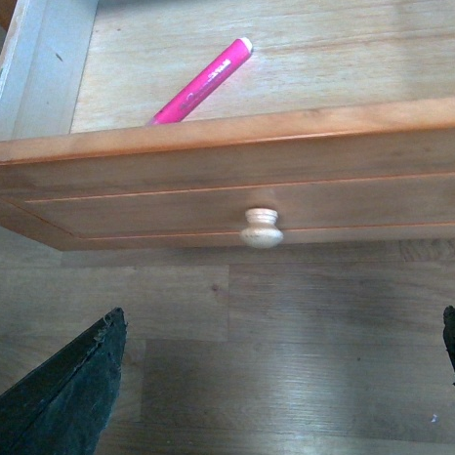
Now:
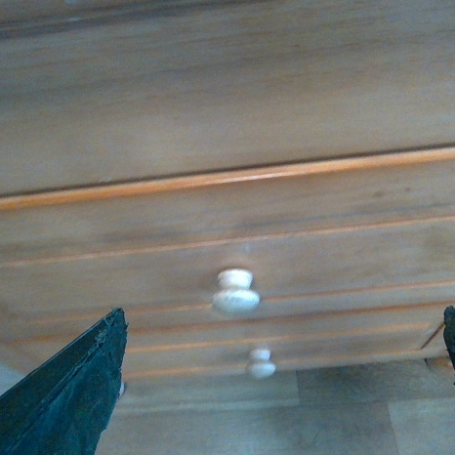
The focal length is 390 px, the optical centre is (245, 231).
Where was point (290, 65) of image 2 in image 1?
out of view
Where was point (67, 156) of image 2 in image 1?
out of view
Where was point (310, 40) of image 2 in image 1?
out of view
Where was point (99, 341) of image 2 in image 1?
on the gripper
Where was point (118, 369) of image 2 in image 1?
on the gripper
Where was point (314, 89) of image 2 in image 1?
out of view
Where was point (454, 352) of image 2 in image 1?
on the gripper
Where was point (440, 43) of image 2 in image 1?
out of view
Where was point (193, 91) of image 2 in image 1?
out of view
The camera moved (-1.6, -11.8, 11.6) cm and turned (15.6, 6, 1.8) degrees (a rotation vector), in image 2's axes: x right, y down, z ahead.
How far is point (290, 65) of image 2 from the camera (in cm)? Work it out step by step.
In image 1: out of view, so can't triangulate
Estimated depth ≈ 10.9 cm
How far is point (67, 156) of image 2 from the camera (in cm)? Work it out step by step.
In image 1: out of view, so can't triangulate
Estimated depth ≈ 13.5 cm
